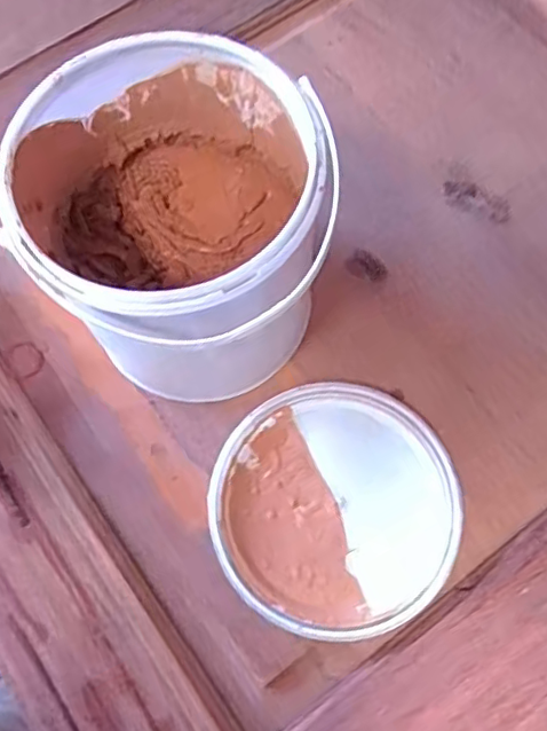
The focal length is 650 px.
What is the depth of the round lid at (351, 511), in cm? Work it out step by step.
Edge pixels: (334, 382), (334, 642)
Real size ≈ 18.8 cm
Apparent size = 642 - 382 = 260 px
Depth = focal length × real size / apparent size = 650 × 18.8 / 260 = 47.0 cm
